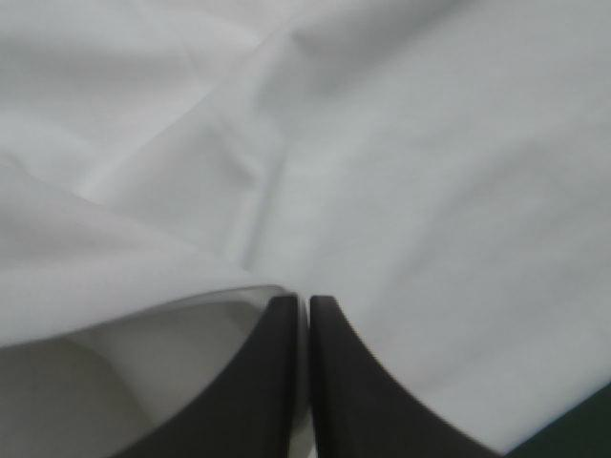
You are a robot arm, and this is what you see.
Query: What distance separates the point at (351,347) from the camera (centimetres)?
Result: About 9 cm
Query: Tell me the distance from the viewpoint to the point at (367,268). Answer in centimetres.
Result: About 19 cm
Query: Depth of the point at (291,108) from the viewer (centimetres)?
Result: About 20 cm
Query: In this picture, how far from the camera is the point at (243,405) (centimetres)?
Result: About 7 cm
Query: Checking: how far is the point at (254,241) from my camera right now (centimetres)?
Result: About 19 cm
